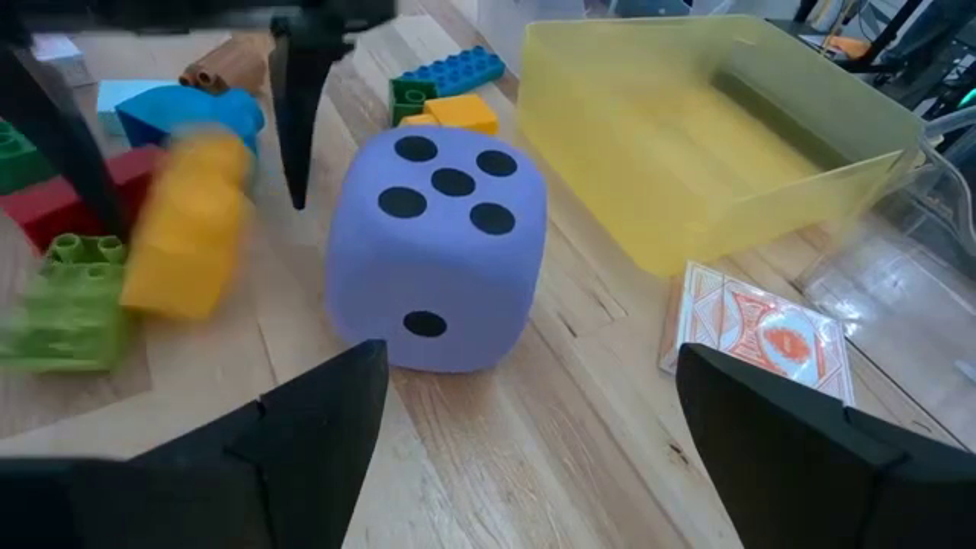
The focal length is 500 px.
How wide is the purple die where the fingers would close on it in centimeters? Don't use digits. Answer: eight centimetres
